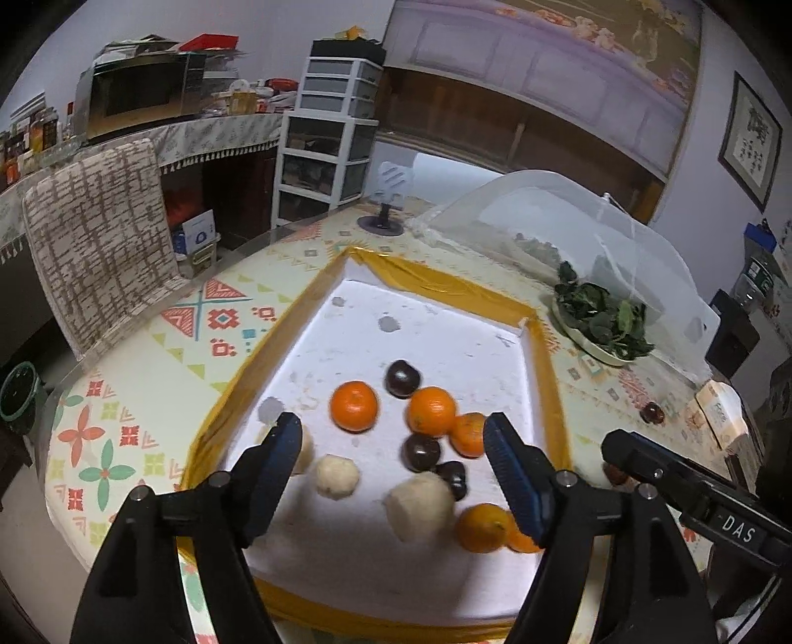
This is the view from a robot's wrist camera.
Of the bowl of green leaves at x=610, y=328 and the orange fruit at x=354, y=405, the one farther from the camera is the bowl of green leaves.
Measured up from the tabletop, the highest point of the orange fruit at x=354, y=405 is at 3.2 centimetres.
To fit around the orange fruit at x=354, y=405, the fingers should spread 3.3 centimetres.
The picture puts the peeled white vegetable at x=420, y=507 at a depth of 14.5 centimetres.
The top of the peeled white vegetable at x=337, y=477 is 2.2 centimetres above the tabletop.
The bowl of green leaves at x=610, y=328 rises 7.0 centimetres from the tabletop.
